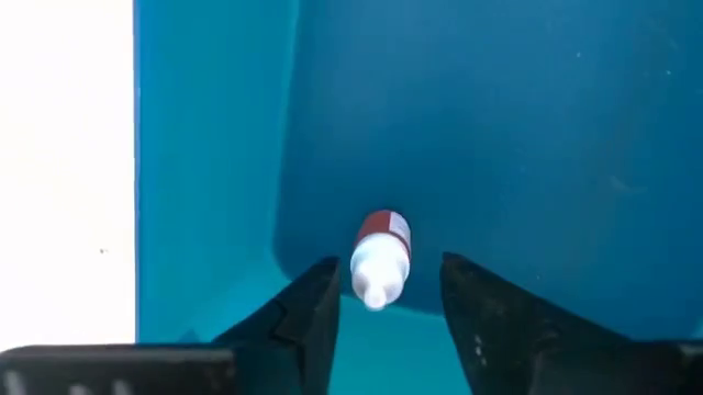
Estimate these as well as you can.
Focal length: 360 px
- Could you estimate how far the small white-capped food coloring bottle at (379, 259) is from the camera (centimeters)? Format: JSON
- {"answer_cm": 9.6}
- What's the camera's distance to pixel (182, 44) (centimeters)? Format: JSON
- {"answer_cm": 7.1}
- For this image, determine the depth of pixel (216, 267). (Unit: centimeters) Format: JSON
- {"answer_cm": 10.6}
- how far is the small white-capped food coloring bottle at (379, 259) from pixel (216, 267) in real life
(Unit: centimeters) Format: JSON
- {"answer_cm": 4.9}
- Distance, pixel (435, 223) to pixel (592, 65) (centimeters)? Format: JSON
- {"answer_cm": 7.1}
